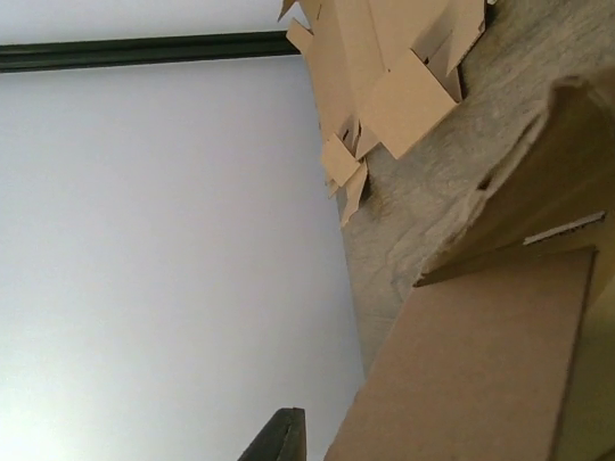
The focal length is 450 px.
[request] What two moves in the plane at right angles to the fingers would put the TCP in line with the box at (383,57)? Round it.
[reply] right 0.04 metres, up 0.08 metres
[request] Given the gripper's current pointing direction, how far ahead of the fingertips is the box at (383,57)? Round it.
[reply] ~0.36 metres
